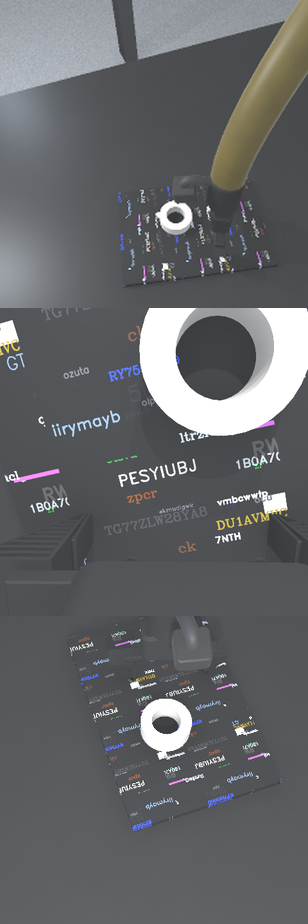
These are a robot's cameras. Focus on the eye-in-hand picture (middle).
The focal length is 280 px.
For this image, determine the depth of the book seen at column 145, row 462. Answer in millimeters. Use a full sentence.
Along the camera's viewing axis, the book seen at column 145, row 462 is 119 millimeters out.

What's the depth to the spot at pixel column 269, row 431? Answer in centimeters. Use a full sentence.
Measured from the camera, the spot at pixel column 269, row 431 is 11.4 centimeters away.

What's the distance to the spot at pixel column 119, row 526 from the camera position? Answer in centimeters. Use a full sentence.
The spot at pixel column 119, row 526 sits 12.6 centimeters from the camera.

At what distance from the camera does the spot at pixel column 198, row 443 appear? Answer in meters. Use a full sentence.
In camera coordinates, the spot at pixel column 198, row 443 has a depth of 0.117 meters.

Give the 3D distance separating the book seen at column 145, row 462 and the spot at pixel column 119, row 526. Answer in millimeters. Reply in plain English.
Straight-line distance, the book seen at column 145, row 462 to the spot at pixel column 119, row 526: 32 millimeters.

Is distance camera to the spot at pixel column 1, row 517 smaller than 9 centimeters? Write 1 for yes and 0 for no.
0

